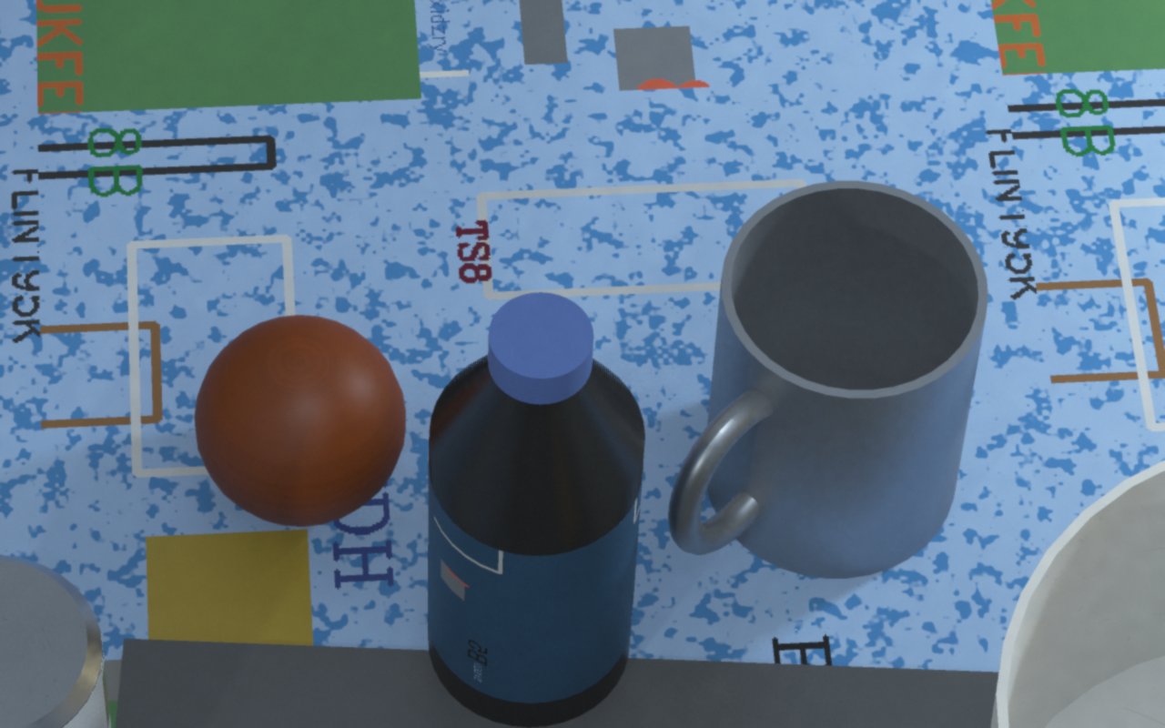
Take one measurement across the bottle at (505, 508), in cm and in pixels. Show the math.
Real size ≈ 6.3 cm
Endpoints: (428, 508), (639, 510)
Apparent size = sqrt((639 - 428)^2 + (510 - 508)^2) = 211 px
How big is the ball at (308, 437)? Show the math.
Real size ≈ 6.6 cm
Endpoints: (253, 326), (347, 514)
Apparent size = sqrt((347 - 253)^2 + (514 - 326)^2) = 210 px
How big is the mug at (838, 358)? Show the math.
Real size ≈ 12.9 cm
Endpoints: (797, 573), (872, 183)
Apparent size = sqrt((872 - 797)^2 + (573 - 183)^2) = 397 px
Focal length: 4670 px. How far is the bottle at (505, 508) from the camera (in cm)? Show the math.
Depth = focal length * real size / apparent size = 4670 * 6.3 / 211 = 139.4 cm
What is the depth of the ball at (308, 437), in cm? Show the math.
Depth = focal length * real size / apparent size = 4670 * 6.6 / 210 = 146.8 cm
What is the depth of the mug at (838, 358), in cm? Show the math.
Depth = focal length * real size / apparent size = 4670 * 12.9 / 397 = 151.7 cm
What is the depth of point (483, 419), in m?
1.348
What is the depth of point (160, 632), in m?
1.467
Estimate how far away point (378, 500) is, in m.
1.498
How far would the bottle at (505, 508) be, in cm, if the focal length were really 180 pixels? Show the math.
Depth = focal length * real size / apparent size = 180 * 6.3 / 211 = 5.4 cm
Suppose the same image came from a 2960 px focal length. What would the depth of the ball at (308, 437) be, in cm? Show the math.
Depth = focal length * real size / apparent size = 2960 * 6.6 / 210 = 93.0 cm
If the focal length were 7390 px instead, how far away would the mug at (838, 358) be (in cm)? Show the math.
Depth = focal length * real size / apparent size = 7390 * 12.9 / 397 = 240.1 cm
